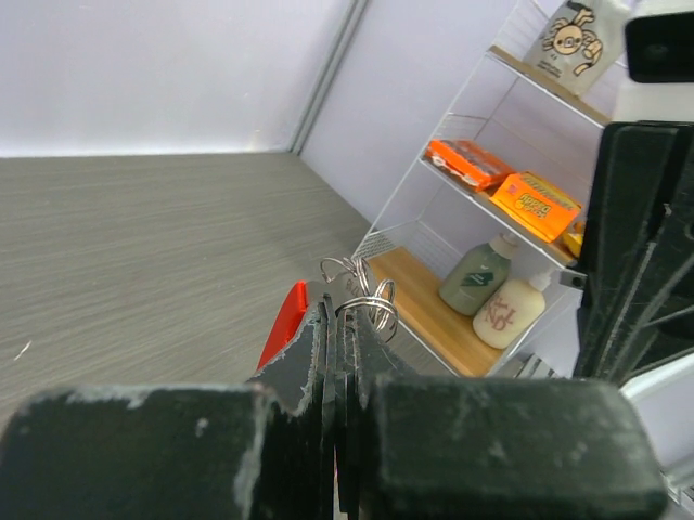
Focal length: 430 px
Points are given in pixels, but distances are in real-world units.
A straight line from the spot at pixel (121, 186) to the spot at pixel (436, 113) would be 59 cm long.
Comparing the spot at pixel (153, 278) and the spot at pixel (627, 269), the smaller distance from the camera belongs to the spot at pixel (627, 269).
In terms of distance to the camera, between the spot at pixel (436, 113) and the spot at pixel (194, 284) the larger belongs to the spot at pixel (436, 113).
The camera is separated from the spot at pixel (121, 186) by 65 cm.
